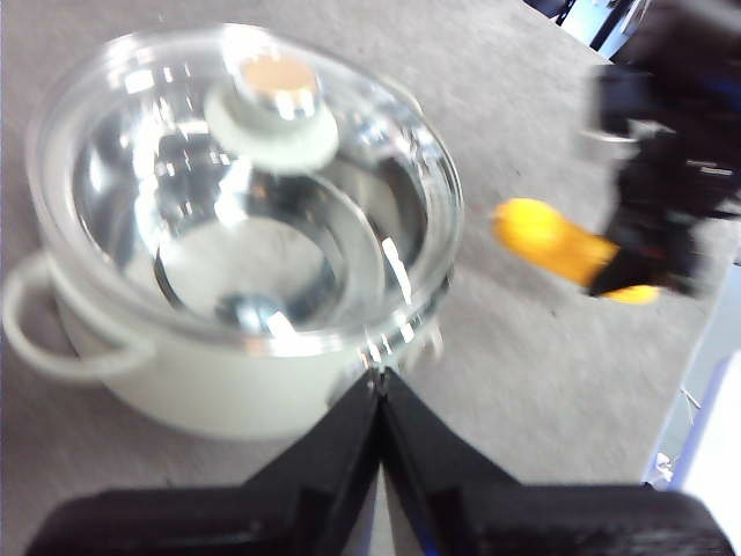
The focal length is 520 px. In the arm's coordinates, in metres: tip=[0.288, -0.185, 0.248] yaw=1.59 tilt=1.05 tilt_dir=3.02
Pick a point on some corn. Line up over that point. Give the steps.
Corn: at (544, 238)
Going straight down, the gripper lands: below the picture
Error right in the picture ≈ 0.159 m
Error up in the picture ≈ 0.205 m
Picture right, in the arm's axes = (cos(yaw), sin(yaw)) = (cos(1.59), sin(1.59)) = (-0.019, 1.000)
Picture up, in the arm's axes = (-sin(yaw), cos(yaw)) = (-1.000, -0.019)
Move = error right × picture right + error up × picture up = 0.159 × (-0.019, 1.000) + 0.205 × (-1.000, -0.019) = (-0.208, 0.155) m
Target = tip + move = (0.288, -0.185) + (-0.208, 0.155) = (0.080, -0.030) m
Distance to move = √((-0.208)² + 0.155²) = 0.259 m
Already lined up (within 0.02 m)? 0.259 ≥ 0.02, so no
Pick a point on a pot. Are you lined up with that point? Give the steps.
Pot: at (210, 383)
Going straight down, the gripper lands: below the picture
Error right in the picture ≈ -0.055 m
Error up in the picture ≈ 0.063 m
Picture right, in the arm's axes = (cos(yaw), sin(yaw)) = (cos(1.59), sin(1.59)) = (-0.019, 1.000)
Picture up, in the arm's axes = (-sin(yaw), cos(yaw)) = (-1.000, -0.019)
Move = error right × picture right + error up × picture up = -0.055 × (-0.019, 1.000) + 0.063 × (-1.000, -0.019) = (-0.062, -0.056) m
Target = tip + move = (0.288, -0.185) + (-0.062, -0.056) = (0.226, -0.241) m
Distance to move = √((-0.062)² + (-0.056)²) = 0.084 m
Lined up (within 0.02 m)? 0.084 ≥ 0.02, so no
